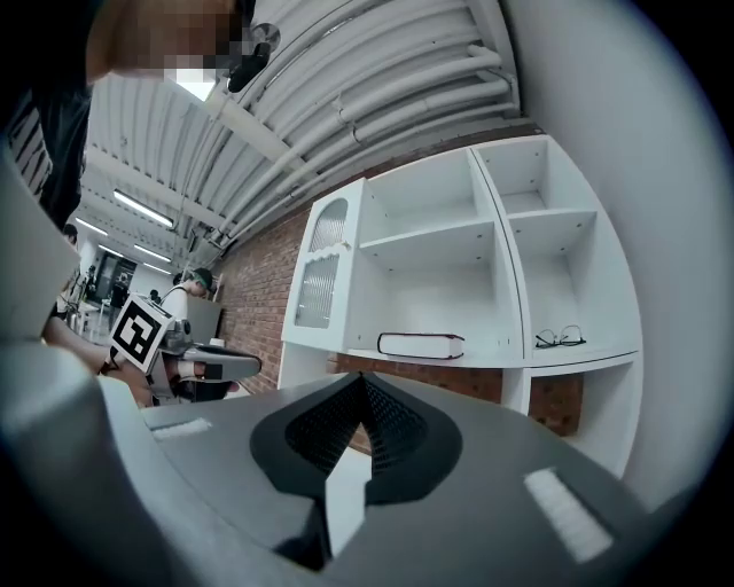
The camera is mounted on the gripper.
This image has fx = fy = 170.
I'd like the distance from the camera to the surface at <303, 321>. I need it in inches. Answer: Around 22in.
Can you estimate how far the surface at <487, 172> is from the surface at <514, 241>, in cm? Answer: Around 23cm.
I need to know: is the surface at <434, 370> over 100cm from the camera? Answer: No.
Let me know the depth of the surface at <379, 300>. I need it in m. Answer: Around 0.62m.
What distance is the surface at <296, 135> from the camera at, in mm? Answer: Around 1204mm.
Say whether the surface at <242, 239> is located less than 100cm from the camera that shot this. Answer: No.
